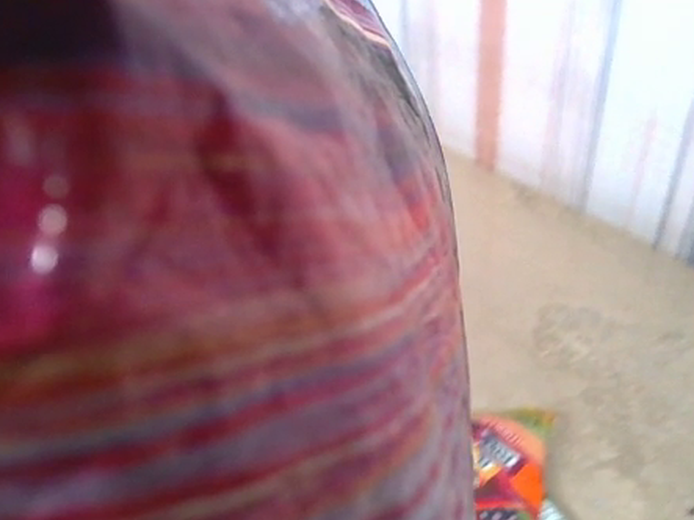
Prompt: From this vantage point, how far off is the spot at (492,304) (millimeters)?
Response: 595

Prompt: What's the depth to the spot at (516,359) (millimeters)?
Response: 543

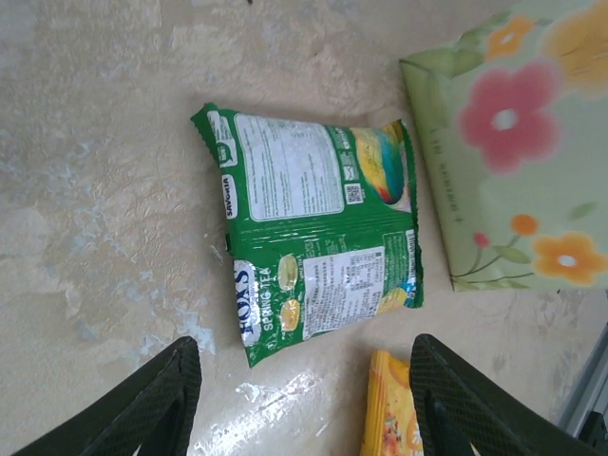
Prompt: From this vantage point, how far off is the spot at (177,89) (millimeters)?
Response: 196

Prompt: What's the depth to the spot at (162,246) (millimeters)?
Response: 185

